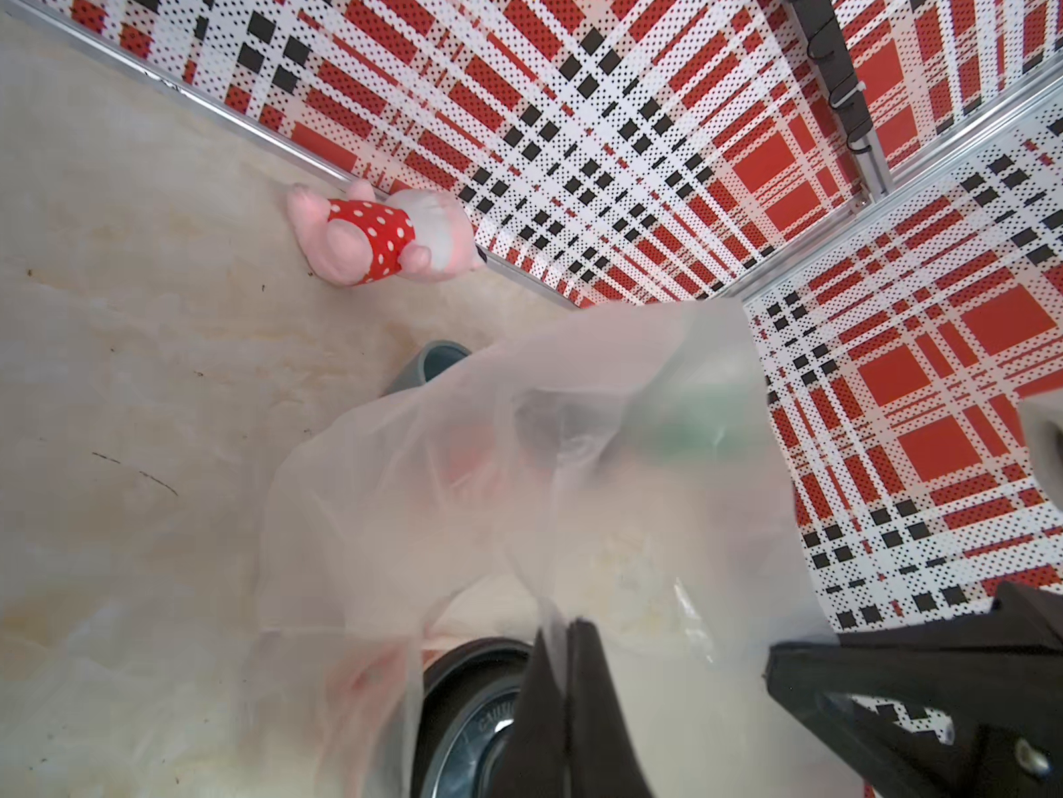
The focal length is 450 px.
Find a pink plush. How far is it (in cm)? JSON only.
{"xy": [364, 239], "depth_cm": 38.0}
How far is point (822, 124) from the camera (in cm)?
61.1
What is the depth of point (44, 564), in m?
0.226
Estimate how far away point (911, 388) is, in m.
0.650
